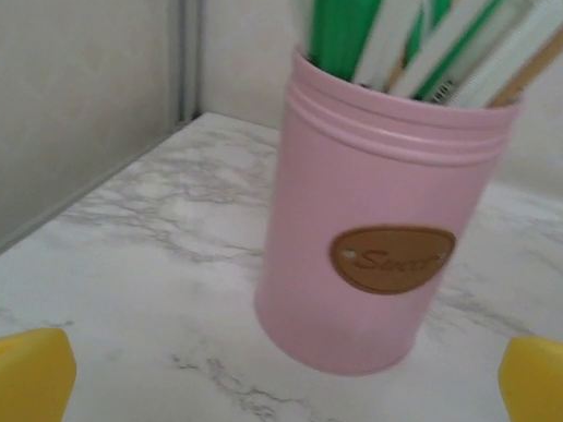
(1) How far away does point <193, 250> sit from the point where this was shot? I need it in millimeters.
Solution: The camera is 308 mm from point <193, 250>.
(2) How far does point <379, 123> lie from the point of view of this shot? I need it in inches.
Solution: Estimated at 6.2 in.
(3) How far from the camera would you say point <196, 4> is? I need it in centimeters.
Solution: Around 48.3 cm.
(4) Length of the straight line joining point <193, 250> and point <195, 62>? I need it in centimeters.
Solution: Somewhere around 29.9 cm.
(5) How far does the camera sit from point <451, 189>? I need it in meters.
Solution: 0.173 m, roughly.
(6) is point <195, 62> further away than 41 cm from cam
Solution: yes
